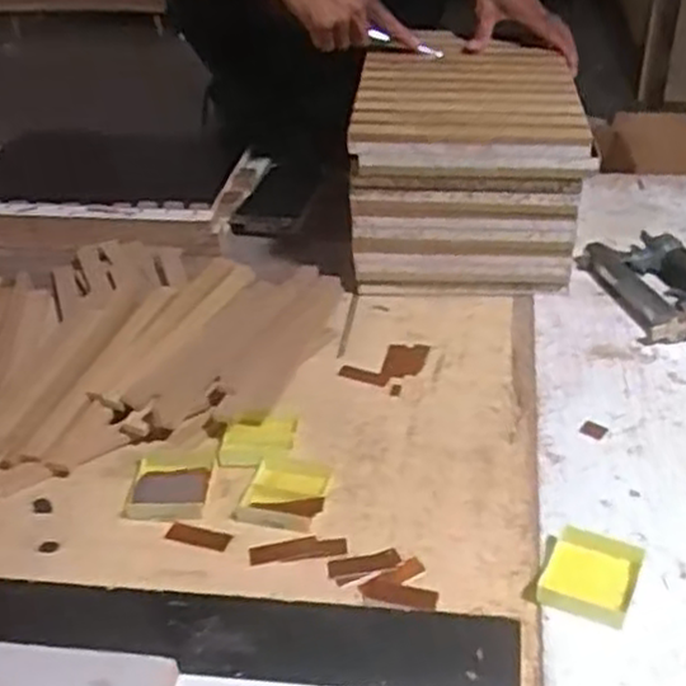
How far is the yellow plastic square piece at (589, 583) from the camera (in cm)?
62.8
